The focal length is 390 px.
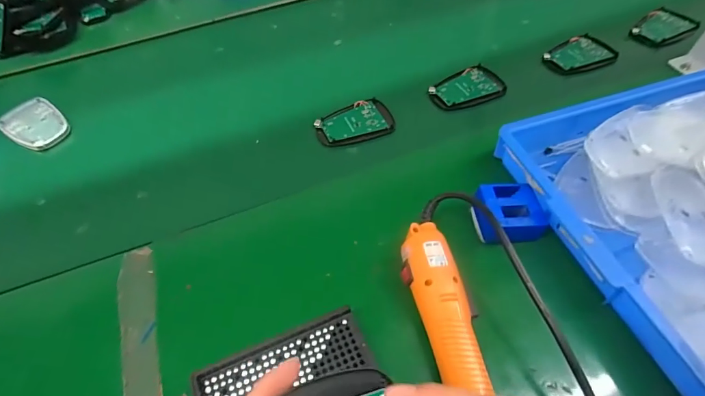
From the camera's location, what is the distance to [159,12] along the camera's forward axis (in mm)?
714

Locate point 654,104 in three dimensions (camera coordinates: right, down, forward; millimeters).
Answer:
(319, -99, 429)

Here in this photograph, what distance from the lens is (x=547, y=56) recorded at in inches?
21.82

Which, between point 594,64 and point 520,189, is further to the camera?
point 594,64

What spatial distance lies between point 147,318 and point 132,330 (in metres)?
0.015

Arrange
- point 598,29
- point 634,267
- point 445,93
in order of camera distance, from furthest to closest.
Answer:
point 598,29
point 445,93
point 634,267

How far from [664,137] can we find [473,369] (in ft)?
0.987

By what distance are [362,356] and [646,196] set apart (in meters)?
0.303

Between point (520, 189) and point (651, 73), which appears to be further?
point (651, 73)

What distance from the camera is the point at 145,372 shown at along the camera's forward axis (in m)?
0.328

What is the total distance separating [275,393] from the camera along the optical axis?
0.612 ft

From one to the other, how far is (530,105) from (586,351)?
338mm

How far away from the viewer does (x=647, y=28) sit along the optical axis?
0.596m

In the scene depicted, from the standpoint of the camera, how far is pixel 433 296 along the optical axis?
12.63 inches

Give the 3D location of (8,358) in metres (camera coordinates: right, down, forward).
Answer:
(-0.521, 0.242, 0.574)

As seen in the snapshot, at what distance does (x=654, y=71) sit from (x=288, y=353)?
58.2cm

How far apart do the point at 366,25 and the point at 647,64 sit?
1.322ft

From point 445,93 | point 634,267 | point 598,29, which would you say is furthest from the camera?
point 598,29

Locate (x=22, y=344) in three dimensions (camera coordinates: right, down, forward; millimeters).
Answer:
(-515, 228, 593)

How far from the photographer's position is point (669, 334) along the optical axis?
0.283 m

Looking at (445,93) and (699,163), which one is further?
(445,93)

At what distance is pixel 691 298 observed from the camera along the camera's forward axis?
0.321 metres

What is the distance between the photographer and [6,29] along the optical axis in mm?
611
